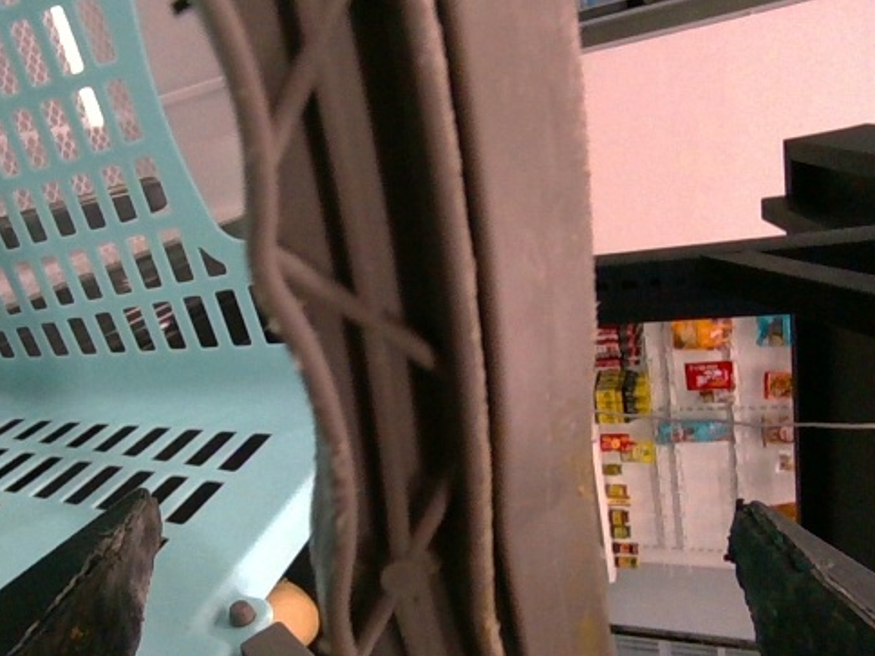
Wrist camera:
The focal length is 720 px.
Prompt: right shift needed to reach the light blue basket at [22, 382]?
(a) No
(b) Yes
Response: (a)

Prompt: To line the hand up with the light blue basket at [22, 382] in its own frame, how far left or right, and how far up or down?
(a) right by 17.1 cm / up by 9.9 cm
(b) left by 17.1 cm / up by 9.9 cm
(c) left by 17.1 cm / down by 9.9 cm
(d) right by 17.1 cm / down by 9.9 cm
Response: (c)

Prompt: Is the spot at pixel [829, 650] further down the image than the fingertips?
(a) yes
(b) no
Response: (a)

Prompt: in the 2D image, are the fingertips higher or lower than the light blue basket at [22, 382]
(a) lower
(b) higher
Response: (a)

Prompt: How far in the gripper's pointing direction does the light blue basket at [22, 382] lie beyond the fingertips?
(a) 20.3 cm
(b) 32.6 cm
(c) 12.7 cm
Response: (a)

